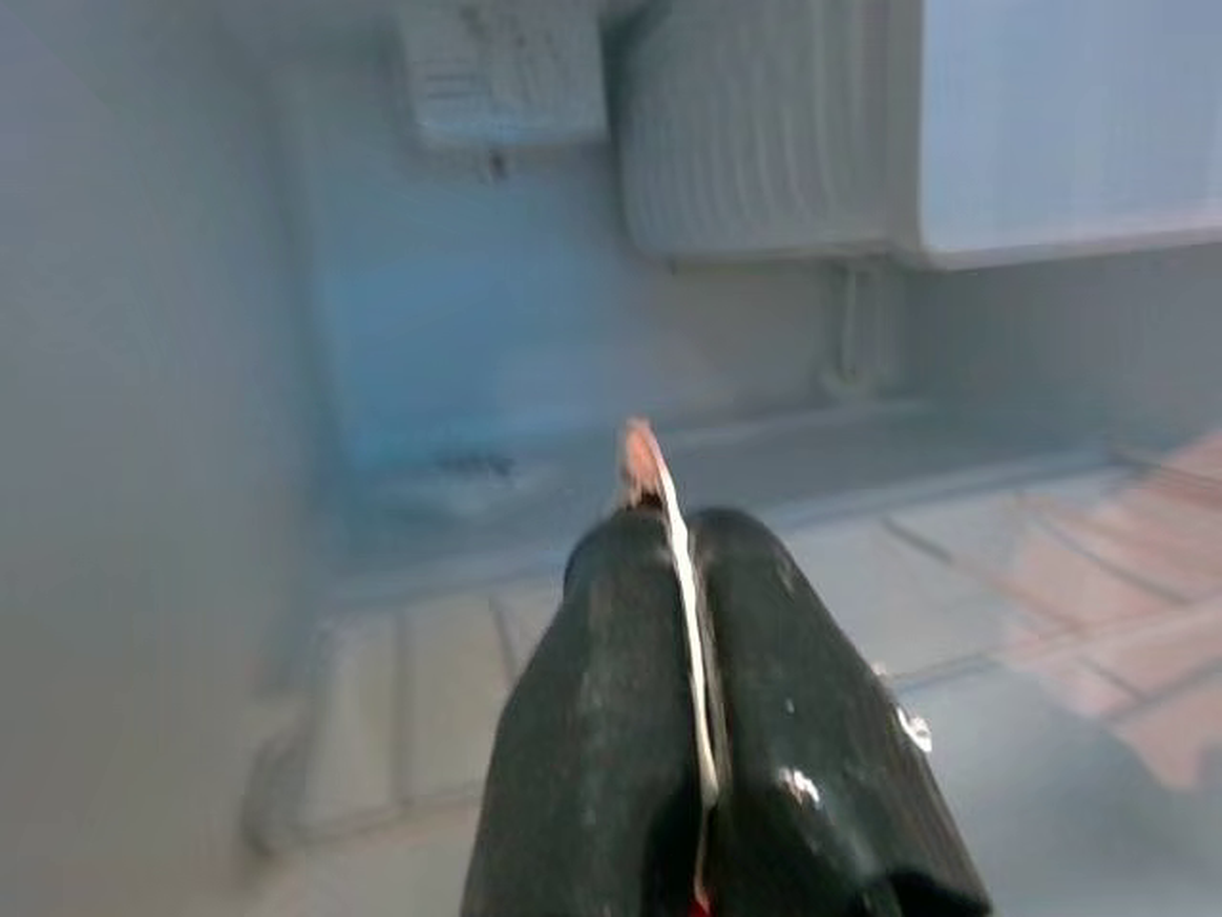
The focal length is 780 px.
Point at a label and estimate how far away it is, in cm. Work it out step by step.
Pixel: (499, 75)
Endpoints: (409, 80), (601, 67)
Apparent size = √((601 - 409)² + (80 - 67)²) = 192 px
Real size ≈ 7.8 cm
Distance = focal length · real size / apparent size = 780 · 7.8 / 192 = 31.7 cm
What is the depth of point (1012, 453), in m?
0.354
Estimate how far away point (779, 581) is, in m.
0.073
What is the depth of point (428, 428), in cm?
39.0
